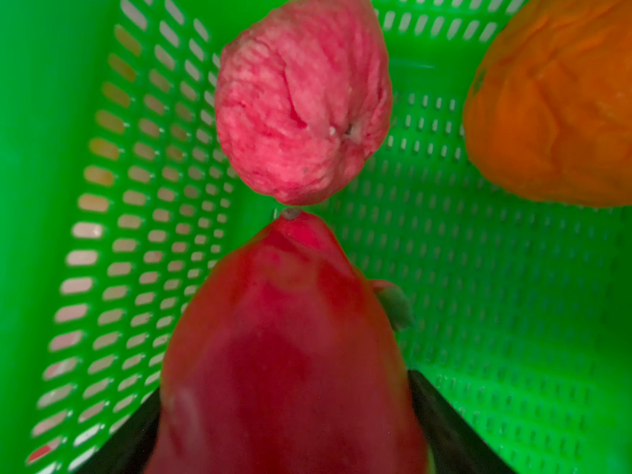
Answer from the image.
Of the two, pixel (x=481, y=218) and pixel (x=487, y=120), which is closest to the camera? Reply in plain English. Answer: It looks like pixel (x=487, y=120) is nearer.
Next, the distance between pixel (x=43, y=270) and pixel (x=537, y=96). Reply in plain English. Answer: Around 16.1 cm.
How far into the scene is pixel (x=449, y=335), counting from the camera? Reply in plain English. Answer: About 16.8 cm.
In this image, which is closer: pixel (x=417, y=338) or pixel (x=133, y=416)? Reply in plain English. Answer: pixel (x=133, y=416)
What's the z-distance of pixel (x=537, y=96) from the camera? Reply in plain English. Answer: Roughly 9.3 cm.
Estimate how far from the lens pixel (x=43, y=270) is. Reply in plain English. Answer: 6.9 cm.
